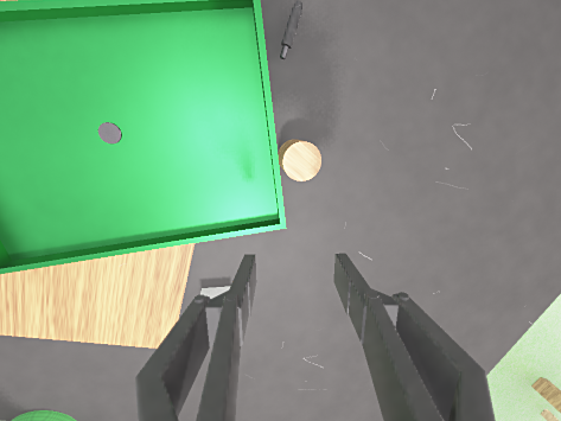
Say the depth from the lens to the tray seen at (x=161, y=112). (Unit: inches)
It's about 8.7 in away.

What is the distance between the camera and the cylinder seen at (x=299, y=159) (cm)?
Around 21.7 cm.

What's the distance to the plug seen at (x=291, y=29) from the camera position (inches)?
Approximately 8.1 in.

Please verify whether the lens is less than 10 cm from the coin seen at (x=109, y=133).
no

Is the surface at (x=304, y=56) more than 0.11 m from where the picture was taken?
yes

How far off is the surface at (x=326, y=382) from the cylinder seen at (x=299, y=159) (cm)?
roughly 37.5 cm

